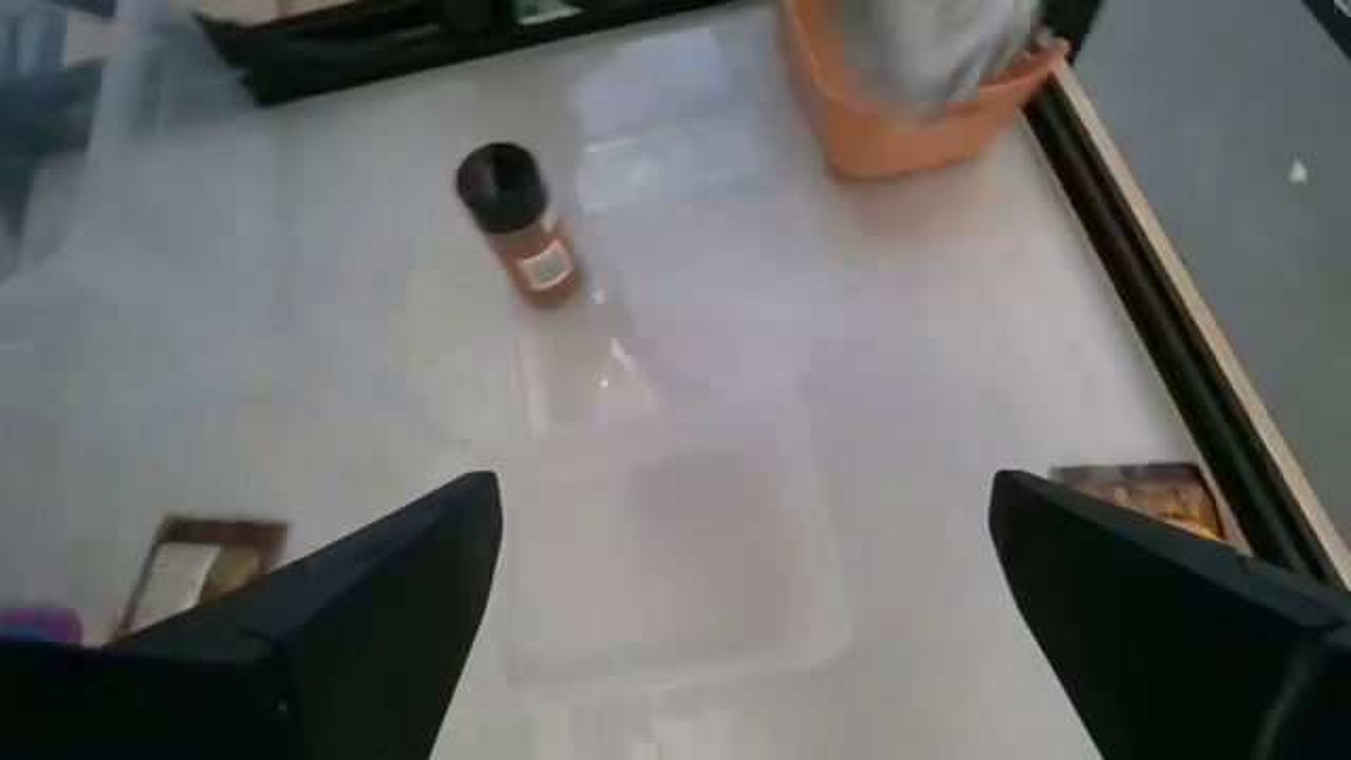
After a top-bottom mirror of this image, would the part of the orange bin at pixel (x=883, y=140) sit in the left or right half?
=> Right
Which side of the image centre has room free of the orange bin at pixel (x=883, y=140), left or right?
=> Left
